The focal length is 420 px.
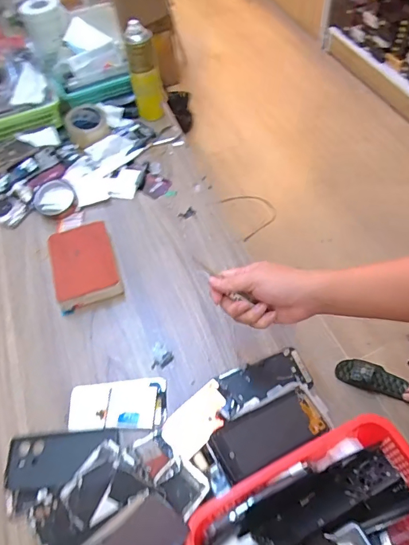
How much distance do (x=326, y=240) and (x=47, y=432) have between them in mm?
1370

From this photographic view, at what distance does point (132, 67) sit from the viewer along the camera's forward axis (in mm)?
976

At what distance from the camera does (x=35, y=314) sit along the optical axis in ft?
2.566

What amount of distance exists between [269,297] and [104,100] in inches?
31.21

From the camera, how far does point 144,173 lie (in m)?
0.960

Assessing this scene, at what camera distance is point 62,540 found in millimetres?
533

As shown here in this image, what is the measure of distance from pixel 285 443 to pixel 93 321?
397mm

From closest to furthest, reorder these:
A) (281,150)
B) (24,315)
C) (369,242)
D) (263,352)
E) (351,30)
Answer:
(263,352) < (24,315) < (369,242) < (281,150) < (351,30)

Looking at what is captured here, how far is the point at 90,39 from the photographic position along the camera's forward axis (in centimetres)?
108.1

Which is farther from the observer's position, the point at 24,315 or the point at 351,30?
the point at 351,30

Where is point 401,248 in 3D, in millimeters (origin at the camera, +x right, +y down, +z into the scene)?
(792, -96, 1681)

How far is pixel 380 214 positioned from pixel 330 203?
206mm

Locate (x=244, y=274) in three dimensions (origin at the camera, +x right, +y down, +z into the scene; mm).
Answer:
(53, 2, 555)

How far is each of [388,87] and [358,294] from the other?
6.660ft

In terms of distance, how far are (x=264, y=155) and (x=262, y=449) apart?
157.2 cm

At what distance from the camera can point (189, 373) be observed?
69.7cm

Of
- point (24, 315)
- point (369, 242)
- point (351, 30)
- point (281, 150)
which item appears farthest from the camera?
point (351, 30)

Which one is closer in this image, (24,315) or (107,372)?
(107,372)

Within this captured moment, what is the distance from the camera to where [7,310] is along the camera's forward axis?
0.792 metres

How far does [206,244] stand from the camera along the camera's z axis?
83.7 cm

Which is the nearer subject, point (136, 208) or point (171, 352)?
point (171, 352)

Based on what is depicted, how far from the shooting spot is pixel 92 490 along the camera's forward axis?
568mm

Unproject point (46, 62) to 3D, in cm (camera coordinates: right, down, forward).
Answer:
(-39.9, -53.0, 106.0)
